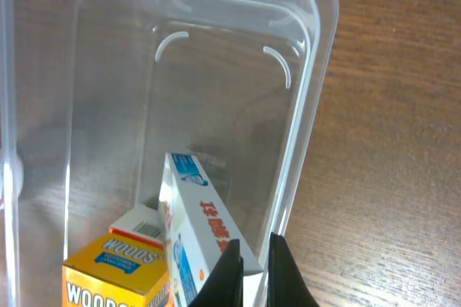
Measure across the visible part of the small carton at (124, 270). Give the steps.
Physical size ≈ 5.9 cm
Endpoints: (62, 270), (166, 270)
Size in pixels = 166 - 62 = 104 px
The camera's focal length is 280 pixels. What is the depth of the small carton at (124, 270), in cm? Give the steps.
Distance = focal length × physical size / size in pixels = 280 × 5.9 / 104 = 15.9 cm
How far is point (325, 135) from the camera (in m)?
0.19
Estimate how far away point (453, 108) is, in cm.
17.1
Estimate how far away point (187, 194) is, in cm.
15.5
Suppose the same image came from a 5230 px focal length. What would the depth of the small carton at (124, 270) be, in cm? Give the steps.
Distance = focal length × physical size / size in pixels = 5230 × 5.9 / 104 = 296.7 cm
